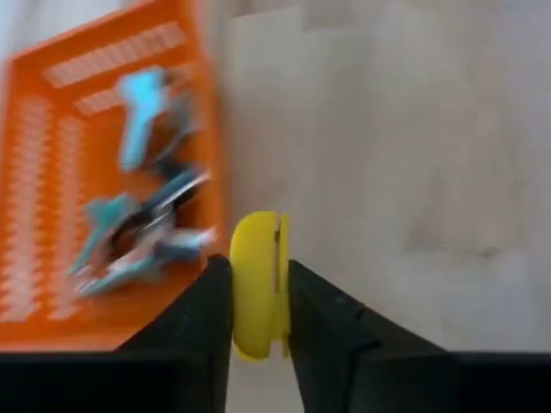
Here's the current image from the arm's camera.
Q: The yellow tape roll located at (255, 275) sideways from the fingers: how far? A rough figure will do.
A: left by 2mm
Q: what is distance of the yellow tape roll located at (255, 275) to the camera
A rough figure will do.
A: ~96mm
